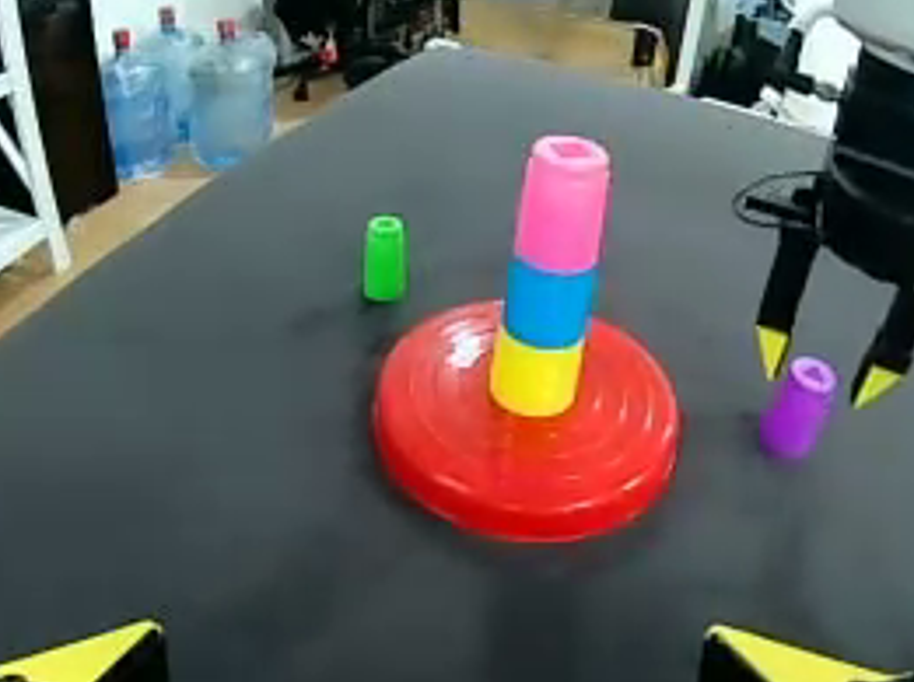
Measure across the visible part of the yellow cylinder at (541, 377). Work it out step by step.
Real span ≈ 4.4 cm
Opposite edges: (493, 369), (576, 384)
Span in pixels = sqrt((576 - 493)^2 + (384 - 369)^2) = 84 px
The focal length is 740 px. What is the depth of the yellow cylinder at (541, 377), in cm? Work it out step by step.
Depth = focal length * real span / span in pixels = 740 * 4.4 / 84 = 38.8 cm
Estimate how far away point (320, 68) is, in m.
2.602
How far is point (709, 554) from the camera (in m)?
0.350
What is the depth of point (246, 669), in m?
0.292
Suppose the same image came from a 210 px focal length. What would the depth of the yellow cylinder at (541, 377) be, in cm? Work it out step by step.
Depth = focal length * real span / span in pixels = 210 * 4.4 / 84 = 11.0 cm
